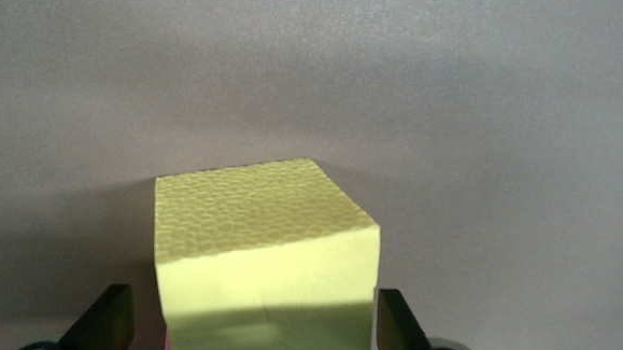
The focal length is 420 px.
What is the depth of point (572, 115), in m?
0.19
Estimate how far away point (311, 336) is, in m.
0.11
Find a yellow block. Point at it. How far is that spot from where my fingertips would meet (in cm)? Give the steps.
Where the fingertips would meet: pixel (255, 309), depth ~ 16.4 cm
Yellow block: pixel (268, 254), depth ~ 10.1 cm
Forward = object depth - fingertip depth = 10.1 - 16.4 = -6.3 cm
Right of the fingertips ~ 0.7 cm
Down from the fingertips ~ -3.7 cm
Total distance = sqrt(forward**2 + right**2 + down**2) = sqrt((-6.3)**2 + 0.7**2 + (-3.7)**2) = 7.3 cm
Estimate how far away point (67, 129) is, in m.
0.14
